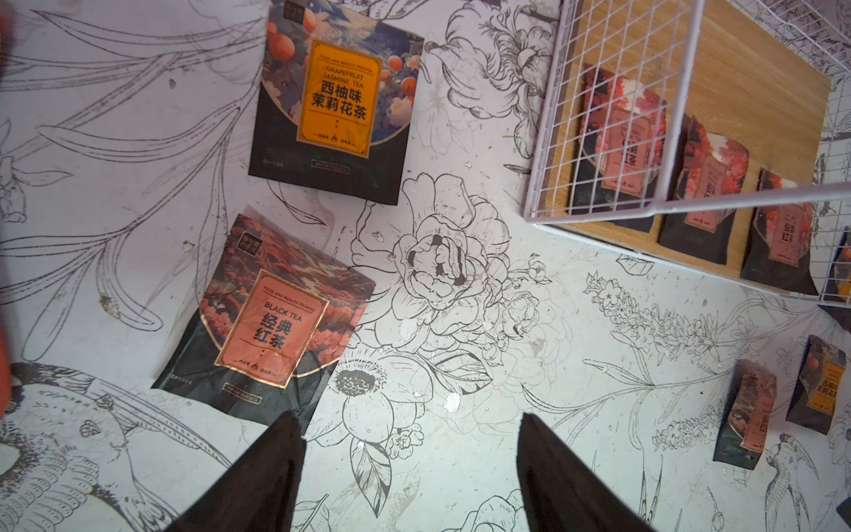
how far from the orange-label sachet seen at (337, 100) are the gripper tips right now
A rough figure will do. 15cm
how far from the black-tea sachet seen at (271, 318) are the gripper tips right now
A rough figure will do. 9cm
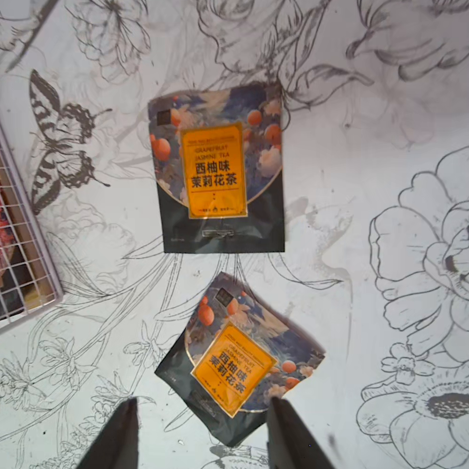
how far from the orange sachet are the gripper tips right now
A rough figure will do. 11cm
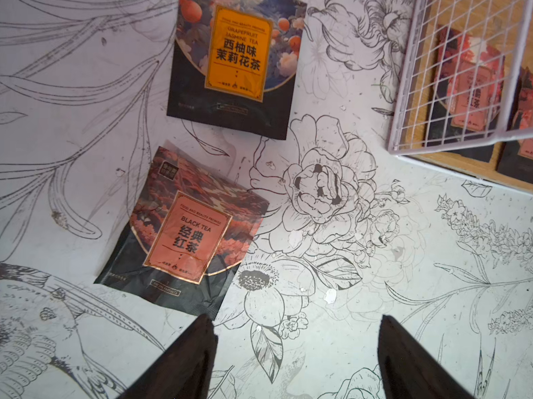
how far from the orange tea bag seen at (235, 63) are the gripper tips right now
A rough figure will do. 15cm
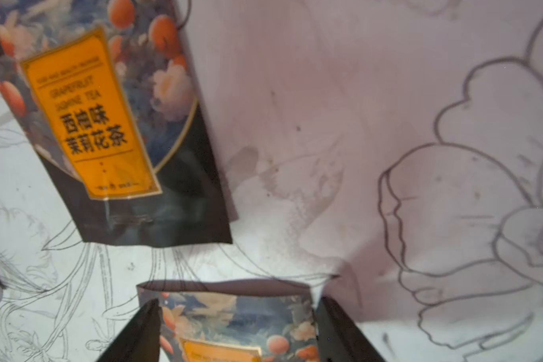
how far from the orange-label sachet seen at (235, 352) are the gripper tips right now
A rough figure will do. 3cm
